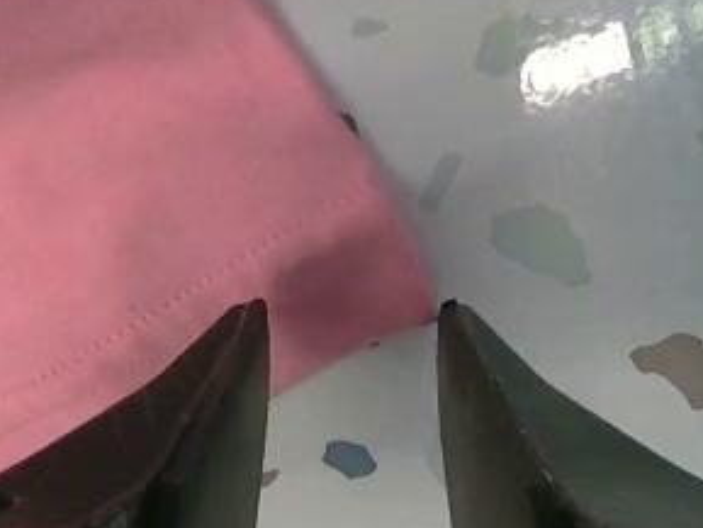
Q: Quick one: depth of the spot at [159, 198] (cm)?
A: about 15.6 cm
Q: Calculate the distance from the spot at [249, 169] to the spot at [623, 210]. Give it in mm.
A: about 60 mm
